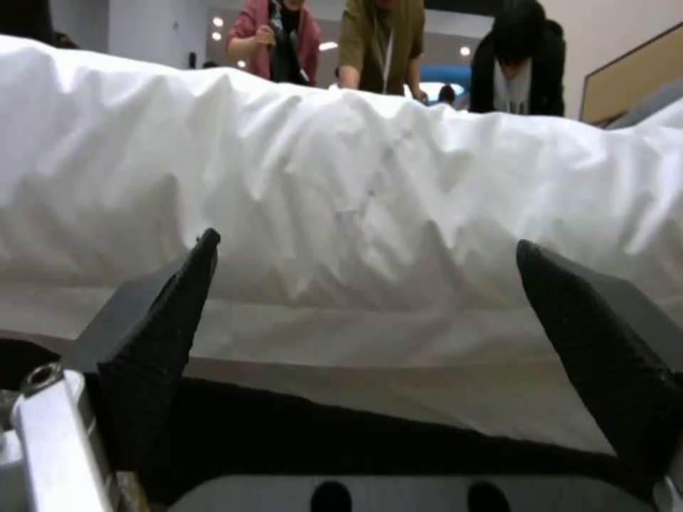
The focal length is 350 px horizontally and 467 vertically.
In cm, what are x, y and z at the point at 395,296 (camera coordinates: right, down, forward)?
(4.2, 2.4, 27.8)

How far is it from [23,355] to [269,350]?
8.88 inches

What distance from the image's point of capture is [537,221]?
27.2 centimetres

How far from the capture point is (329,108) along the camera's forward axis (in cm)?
30.0

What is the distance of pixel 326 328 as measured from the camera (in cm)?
28.9

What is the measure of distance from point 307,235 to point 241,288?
0.07 m

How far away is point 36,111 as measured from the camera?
29.8 cm

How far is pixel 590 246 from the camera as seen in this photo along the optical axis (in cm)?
26.3

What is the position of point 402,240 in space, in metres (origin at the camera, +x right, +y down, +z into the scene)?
(0.047, -0.009, 0.276)

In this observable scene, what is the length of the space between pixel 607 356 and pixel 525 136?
0.26 metres

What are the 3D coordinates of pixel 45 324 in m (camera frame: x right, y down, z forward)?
(-0.262, 0.045, 0.303)

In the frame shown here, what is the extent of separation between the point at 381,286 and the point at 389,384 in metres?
0.08

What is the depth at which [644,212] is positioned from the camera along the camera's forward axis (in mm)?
264

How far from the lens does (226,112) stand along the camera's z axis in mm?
307

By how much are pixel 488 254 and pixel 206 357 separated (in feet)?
0.82

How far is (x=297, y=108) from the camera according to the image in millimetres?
302

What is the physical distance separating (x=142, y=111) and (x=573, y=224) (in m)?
0.37

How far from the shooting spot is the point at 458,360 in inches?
11.54
